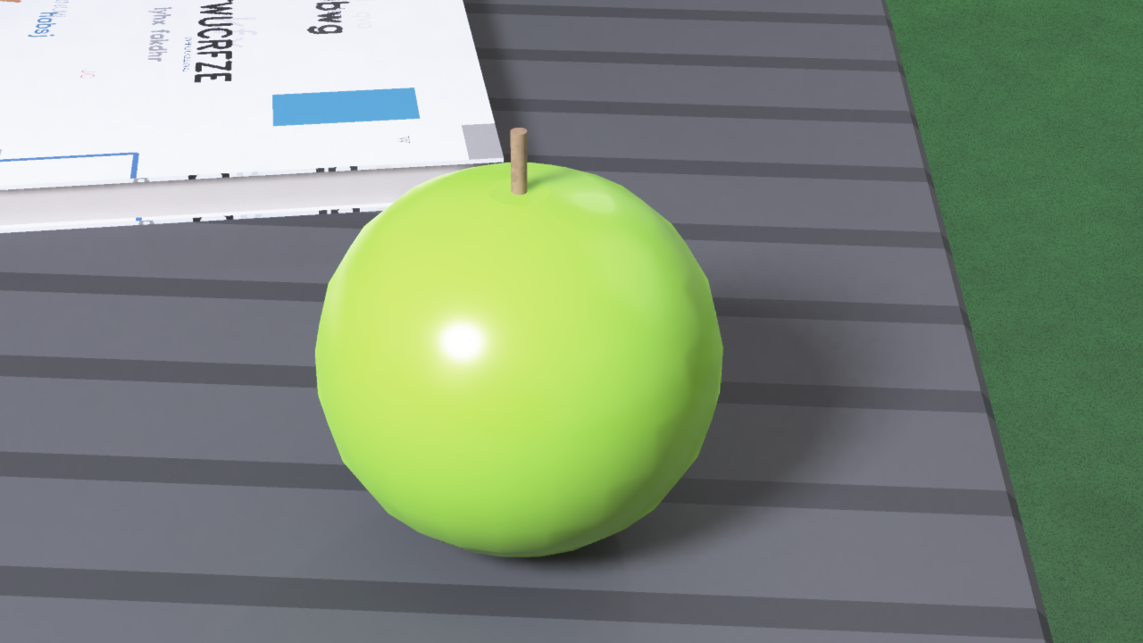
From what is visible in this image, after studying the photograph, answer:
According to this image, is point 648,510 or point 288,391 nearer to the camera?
point 648,510

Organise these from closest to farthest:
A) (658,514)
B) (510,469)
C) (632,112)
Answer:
(510,469) → (658,514) → (632,112)

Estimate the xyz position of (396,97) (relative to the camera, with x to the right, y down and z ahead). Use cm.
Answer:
(-4.1, -5.2, 42.5)

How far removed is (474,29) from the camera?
0.490 metres

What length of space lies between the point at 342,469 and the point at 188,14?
190 mm

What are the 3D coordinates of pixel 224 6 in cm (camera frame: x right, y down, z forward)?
(-9.0, -8.1, 47.2)

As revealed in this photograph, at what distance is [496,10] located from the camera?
1.646 ft

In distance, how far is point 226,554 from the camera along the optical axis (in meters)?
0.299

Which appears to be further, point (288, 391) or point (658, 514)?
point (288, 391)

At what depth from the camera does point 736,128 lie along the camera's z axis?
1.441 feet

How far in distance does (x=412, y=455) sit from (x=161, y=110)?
17.7cm

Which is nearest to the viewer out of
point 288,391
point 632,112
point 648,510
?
point 648,510

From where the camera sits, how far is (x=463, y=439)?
0.265 meters

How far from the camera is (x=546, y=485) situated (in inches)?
10.56

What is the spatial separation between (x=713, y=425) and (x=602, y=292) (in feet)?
0.235

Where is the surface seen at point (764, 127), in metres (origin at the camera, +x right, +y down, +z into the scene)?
(0.047, -0.047, 0.440)

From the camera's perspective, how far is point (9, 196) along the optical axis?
15.27 inches

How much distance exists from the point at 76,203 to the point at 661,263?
0.546ft

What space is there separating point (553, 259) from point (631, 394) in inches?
0.90

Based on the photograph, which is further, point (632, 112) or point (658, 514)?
point (632, 112)

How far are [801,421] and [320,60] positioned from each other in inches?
6.75

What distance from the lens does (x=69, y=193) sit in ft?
1.278

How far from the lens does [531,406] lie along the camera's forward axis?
0.863 ft
